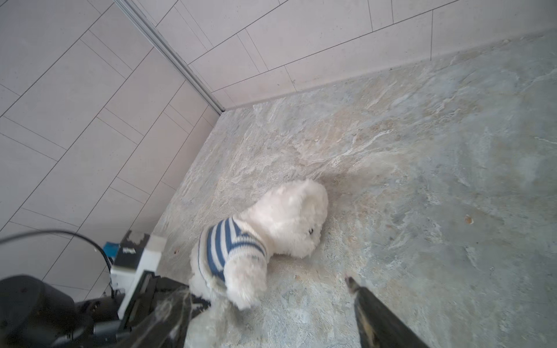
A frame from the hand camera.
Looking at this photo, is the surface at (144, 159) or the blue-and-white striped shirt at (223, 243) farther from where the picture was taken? surface at (144, 159)
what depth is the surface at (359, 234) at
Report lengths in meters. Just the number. 0.302
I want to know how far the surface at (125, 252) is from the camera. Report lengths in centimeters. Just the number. 22.3
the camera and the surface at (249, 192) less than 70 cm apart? yep
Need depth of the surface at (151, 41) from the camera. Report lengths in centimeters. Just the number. 67.5
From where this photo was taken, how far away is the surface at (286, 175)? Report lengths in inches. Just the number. 17.6
